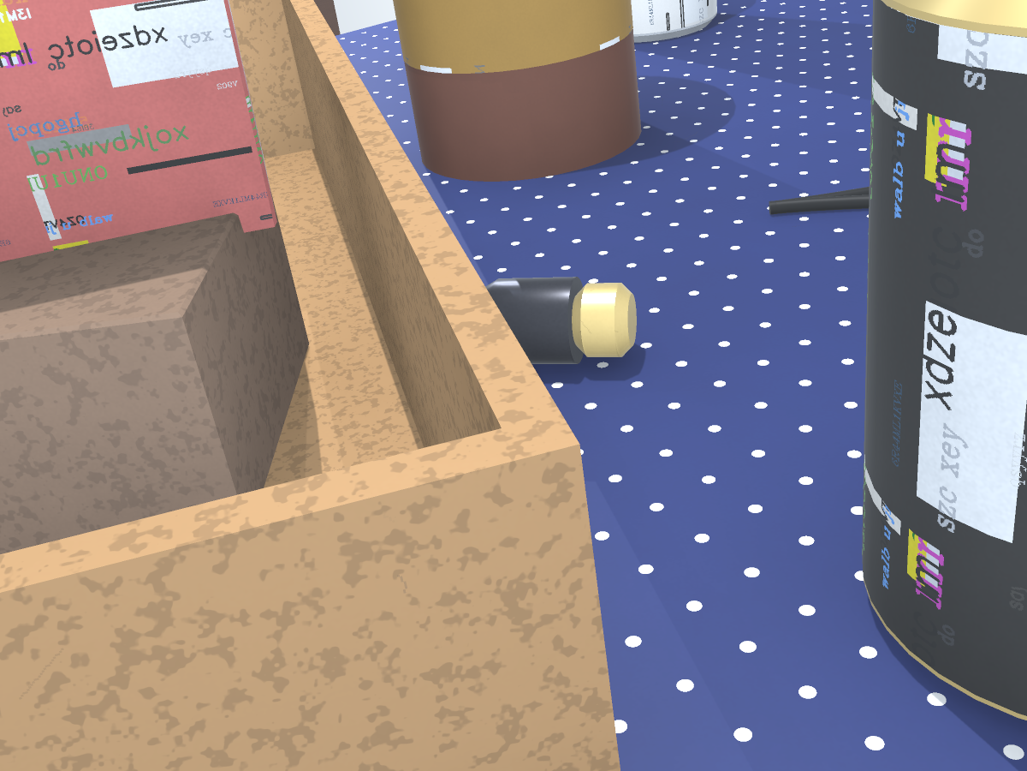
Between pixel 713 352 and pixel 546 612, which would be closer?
pixel 546 612

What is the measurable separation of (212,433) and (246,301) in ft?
0.138

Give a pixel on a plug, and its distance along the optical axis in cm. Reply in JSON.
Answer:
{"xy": [566, 317], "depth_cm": 28.1}

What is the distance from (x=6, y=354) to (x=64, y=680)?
11.7cm

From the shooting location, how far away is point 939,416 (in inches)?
6.35

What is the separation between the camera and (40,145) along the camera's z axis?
9.50 inches

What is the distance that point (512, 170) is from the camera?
1.373 ft

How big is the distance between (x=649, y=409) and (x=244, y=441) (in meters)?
0.093

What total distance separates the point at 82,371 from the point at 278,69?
26.8 cm

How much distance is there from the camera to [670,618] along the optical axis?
0.208m

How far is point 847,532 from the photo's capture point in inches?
8.76

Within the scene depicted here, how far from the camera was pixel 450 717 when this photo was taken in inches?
5.41

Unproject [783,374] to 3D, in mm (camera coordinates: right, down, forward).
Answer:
(65, -3, 277)

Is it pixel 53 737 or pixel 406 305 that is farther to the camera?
pixel 406 305

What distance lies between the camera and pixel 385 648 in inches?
5.13

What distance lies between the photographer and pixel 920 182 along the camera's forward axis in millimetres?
150

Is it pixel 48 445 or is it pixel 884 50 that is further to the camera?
pixel 48 445

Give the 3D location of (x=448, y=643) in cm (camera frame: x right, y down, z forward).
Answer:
(-0.8, 3.0, 13.2)
